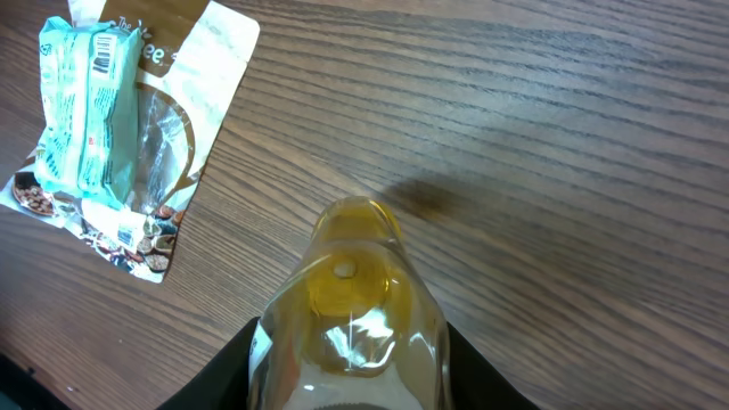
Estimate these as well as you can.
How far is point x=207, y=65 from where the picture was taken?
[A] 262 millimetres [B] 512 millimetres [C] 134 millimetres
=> [A]
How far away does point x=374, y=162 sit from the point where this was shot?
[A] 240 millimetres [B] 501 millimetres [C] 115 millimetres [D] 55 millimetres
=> [A]
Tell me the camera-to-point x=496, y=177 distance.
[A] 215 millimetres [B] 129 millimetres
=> [A]
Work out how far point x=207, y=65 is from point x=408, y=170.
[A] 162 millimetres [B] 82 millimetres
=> [A]
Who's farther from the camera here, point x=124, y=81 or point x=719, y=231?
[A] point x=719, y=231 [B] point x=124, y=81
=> [B]
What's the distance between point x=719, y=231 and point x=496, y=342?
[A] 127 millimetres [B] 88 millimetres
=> [A]
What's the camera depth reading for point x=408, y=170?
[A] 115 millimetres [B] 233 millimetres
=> [B]
